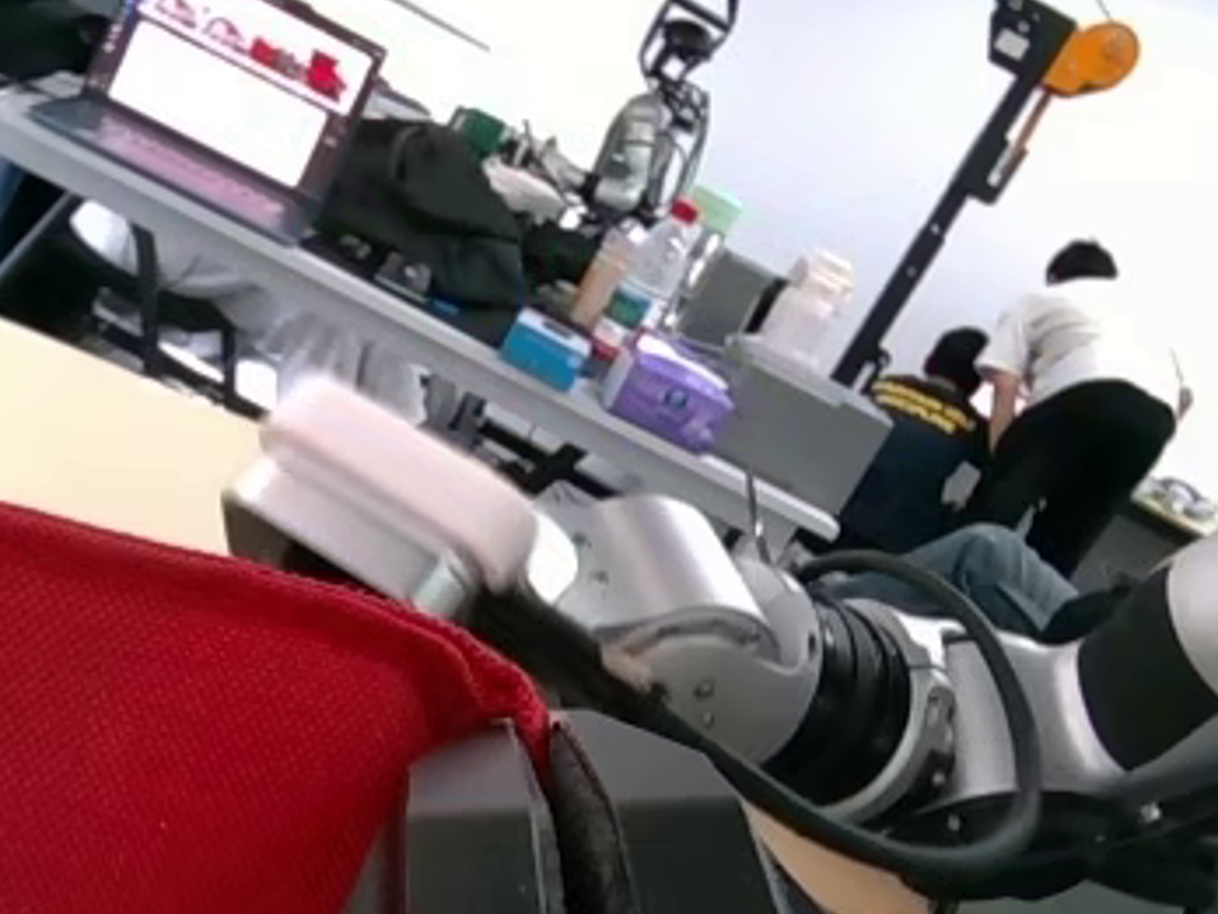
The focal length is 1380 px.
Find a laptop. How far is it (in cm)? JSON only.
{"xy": [222, 92], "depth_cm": 146.2}
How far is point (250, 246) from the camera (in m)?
1.31
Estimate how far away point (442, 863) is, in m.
0.07
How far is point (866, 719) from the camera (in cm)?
35.5
